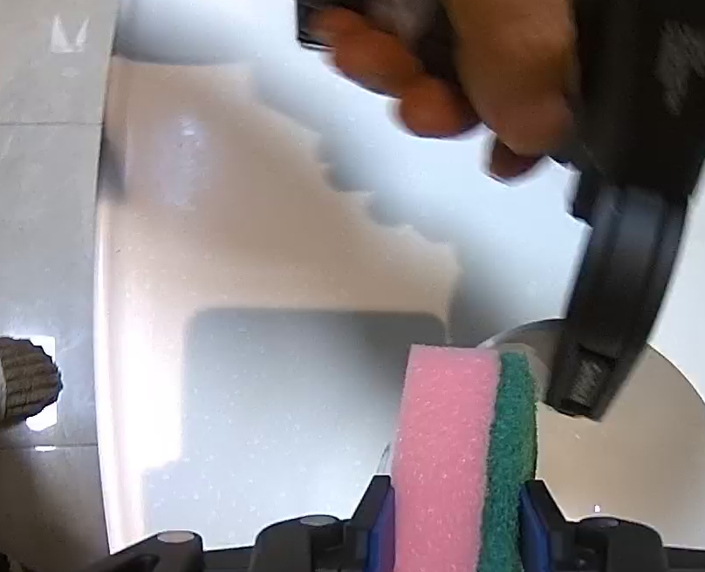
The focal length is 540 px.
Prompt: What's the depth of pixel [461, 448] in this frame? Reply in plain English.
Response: Roughly 135 mm from the viewpoint.

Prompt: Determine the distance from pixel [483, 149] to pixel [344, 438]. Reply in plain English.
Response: About 164 mm.

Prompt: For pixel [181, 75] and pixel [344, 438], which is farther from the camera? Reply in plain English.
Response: My answer is pixel [181, 75].

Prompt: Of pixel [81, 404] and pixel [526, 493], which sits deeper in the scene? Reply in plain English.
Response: Pixel [81, 404] is the farther one.

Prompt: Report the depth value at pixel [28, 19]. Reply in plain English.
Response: Depth: 1058 mm.

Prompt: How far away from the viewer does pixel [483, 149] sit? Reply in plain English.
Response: I'd say 293 mm.

